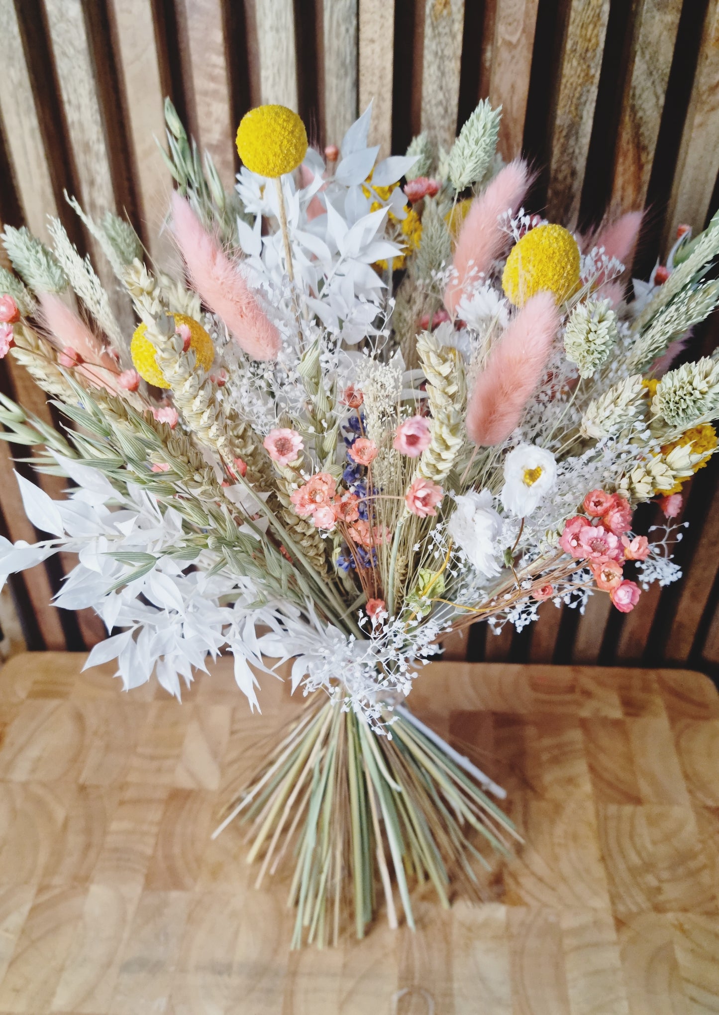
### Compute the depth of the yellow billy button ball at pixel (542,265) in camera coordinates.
32.4 centimeters.

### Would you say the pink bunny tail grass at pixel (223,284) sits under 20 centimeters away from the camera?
no

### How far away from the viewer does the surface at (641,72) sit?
It's about 41.1 centimeters away.

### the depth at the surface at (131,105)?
It's 43.6 centimeters away.

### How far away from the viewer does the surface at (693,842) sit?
It's roughly 45.6 centimeters from the lens.

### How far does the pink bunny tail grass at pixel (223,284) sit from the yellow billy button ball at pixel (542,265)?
Around 10.6 centimeters.

